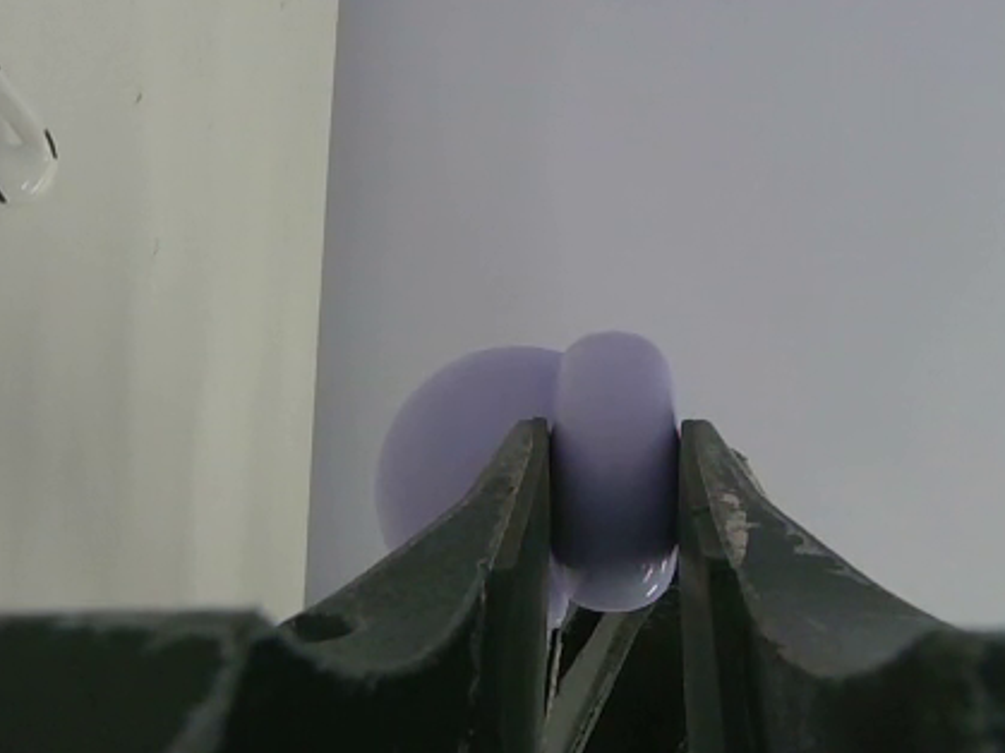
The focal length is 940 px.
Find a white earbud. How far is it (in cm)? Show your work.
Pixel: (15, 169)
Edge pixels: (14, 88), (19, 200)
Size in the image = √((19 - 14)² + (200 - 88)²) = 112 px
Physical size ≈ 2.7 cm
Distance = focal length · physical size / size in the image = 940 · 2.7 / 112 = 22.7 cm
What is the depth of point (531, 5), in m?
0.78
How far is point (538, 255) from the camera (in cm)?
78.7
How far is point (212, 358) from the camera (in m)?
0.42
